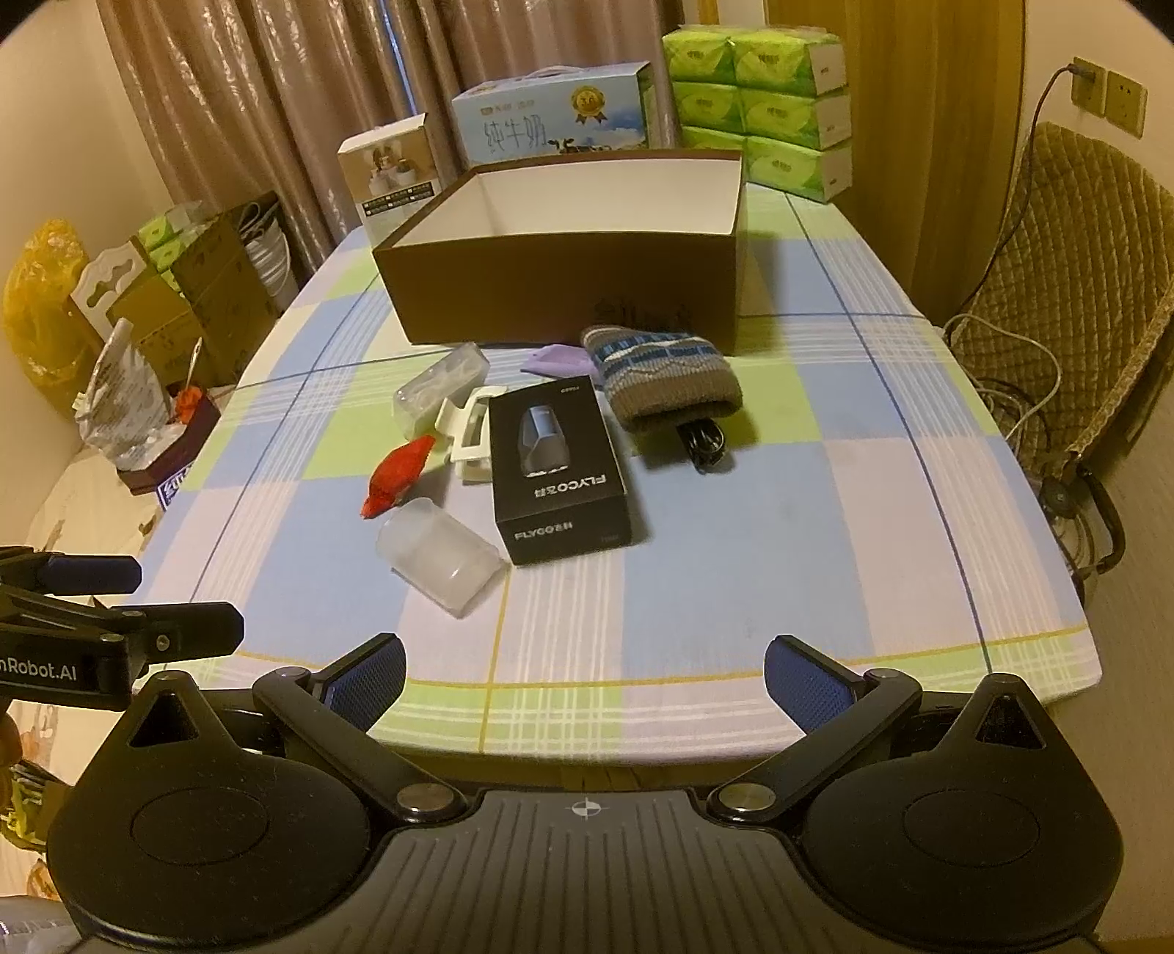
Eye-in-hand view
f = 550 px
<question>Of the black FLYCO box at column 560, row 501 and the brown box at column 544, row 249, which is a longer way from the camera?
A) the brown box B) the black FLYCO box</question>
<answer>A</answer>
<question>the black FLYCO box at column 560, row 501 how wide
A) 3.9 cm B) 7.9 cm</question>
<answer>B</answer>
